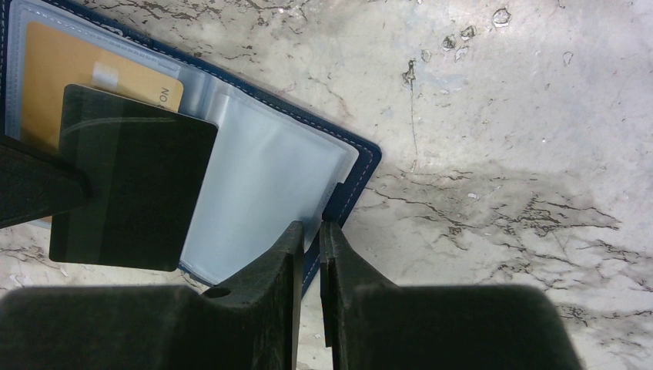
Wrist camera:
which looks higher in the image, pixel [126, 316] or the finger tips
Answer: The finger tips are higher in the image.
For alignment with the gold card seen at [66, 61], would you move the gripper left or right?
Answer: Should be left.
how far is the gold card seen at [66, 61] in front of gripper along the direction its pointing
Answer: 0.038 meters from the fingertips.
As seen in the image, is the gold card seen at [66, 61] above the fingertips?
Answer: Yes.
